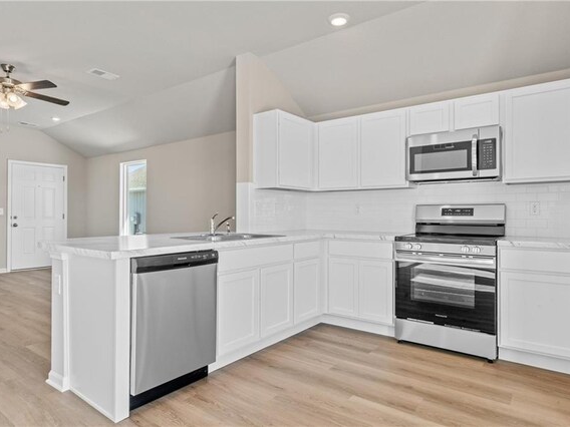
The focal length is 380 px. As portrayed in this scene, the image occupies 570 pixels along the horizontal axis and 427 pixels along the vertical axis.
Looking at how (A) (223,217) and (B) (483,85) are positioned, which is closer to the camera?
(B) (483,85)

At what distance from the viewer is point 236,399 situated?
2.35 m

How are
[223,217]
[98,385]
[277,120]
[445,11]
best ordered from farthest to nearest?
[223,217], [277,120], [445,11], [98,385]

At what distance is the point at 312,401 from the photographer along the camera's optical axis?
2.33m

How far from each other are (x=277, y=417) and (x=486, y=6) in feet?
10.8

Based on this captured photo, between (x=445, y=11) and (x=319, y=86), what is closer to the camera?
(x=445, y=11)

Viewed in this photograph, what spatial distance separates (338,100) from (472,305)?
2576mm

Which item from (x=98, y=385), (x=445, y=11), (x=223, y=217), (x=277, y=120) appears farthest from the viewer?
(x=223, y=217)

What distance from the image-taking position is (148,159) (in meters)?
7.24

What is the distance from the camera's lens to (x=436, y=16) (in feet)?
10.3

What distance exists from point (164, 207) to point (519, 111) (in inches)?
224

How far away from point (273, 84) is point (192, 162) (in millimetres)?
2707

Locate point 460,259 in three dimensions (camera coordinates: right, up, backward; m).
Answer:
(1.42, -0.37, -3.09)

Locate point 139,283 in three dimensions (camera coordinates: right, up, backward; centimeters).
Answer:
(-83, -40, -218)

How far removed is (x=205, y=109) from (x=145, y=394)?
4092 millimetres

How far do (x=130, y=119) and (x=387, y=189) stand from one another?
4457 millimetres

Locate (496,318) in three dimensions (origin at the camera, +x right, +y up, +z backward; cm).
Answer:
(164, -81, -295)

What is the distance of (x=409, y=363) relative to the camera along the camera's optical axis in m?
2.92

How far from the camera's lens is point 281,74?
427cm

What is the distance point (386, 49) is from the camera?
11.8ft

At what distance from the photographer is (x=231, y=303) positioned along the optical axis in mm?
2826

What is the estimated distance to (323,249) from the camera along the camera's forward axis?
12.8 feet

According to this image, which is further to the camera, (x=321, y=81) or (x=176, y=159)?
(x=176, y=159)
